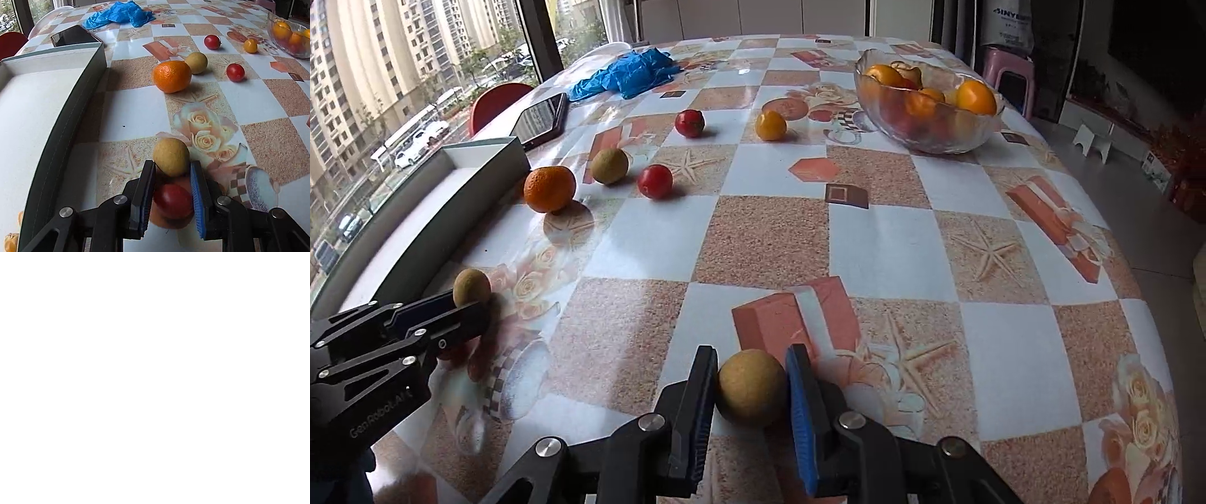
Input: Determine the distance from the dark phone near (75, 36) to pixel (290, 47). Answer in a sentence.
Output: The 3D distance between the dark phone near (75, 36) and pixel (290, 47) comes to 40.2 centimetres.
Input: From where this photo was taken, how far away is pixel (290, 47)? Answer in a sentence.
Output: The distance between the camera and pixel (290, 47) comes out to 23.0 centimetres.
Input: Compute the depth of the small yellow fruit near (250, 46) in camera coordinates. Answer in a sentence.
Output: From the lens, the small yellow fruit near (250, 46) is about 22.9 centimetres away.
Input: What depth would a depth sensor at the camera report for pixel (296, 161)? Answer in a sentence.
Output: From where the picture was taken, pixel (296, 161) is about 12.1 centimetres away.
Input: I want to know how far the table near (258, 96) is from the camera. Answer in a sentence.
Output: The estimated depth of the table near (258, 96) from the camera is 17.6 centimetres.
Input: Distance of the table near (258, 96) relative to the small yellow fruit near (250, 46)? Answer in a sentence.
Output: The actual distance between the small yellow fruit near (250, 46) and the table near (258, 96) is close to 10.9 centimetres.
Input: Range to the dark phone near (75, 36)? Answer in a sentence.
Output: The dark phone near (75, 36) has a depth from the camera of 29.1 centimetres.
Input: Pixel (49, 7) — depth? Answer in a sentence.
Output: From the look of it, pixel (49, 7) is 120.9 centimetres from the camera.
